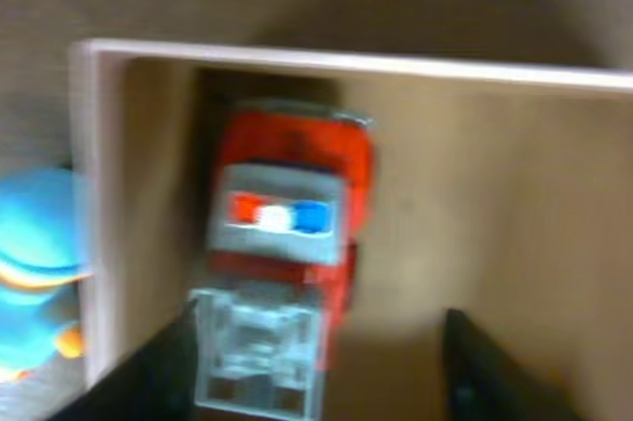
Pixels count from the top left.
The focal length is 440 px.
What forward advance puts the fingertips level with the blue cap @ (22,212)? A rough figure will do.
Answer: ~75mm
hmm, the blue cap @ (22,212)... left of my hand or right?
Answer: left
